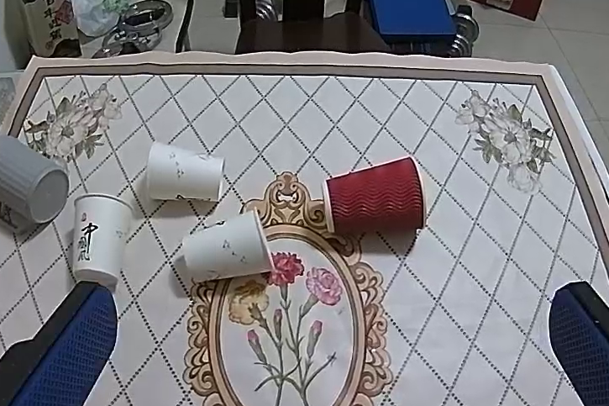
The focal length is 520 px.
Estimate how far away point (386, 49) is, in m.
1.378
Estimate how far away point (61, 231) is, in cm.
56.6
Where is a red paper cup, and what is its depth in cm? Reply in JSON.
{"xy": [367, 202], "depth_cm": 55.8}
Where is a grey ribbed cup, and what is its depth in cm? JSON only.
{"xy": [17, 175], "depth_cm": 52.6}
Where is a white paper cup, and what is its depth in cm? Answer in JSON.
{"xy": [175, 175], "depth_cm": 57.1}
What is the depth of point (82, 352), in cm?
9.3
